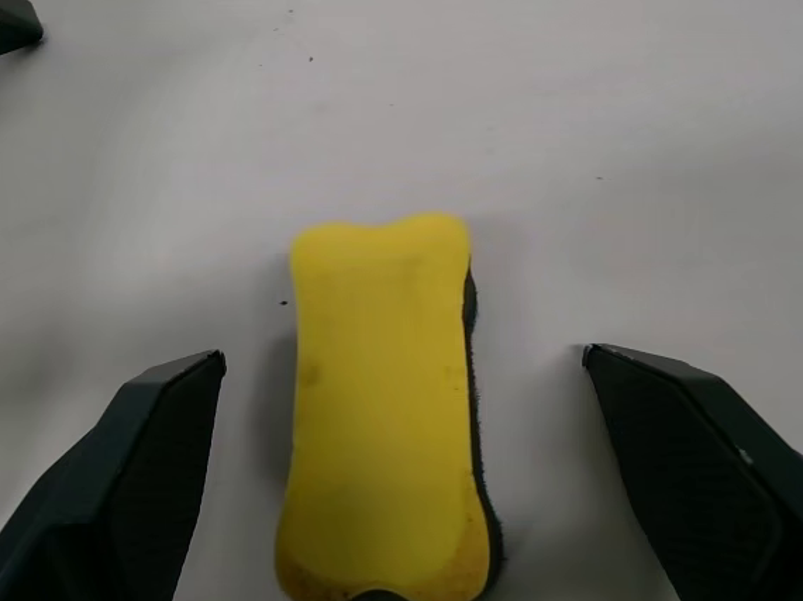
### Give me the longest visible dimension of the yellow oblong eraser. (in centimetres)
6.5

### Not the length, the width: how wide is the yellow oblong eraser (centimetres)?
3.0

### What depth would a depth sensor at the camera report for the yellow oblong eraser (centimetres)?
8.5

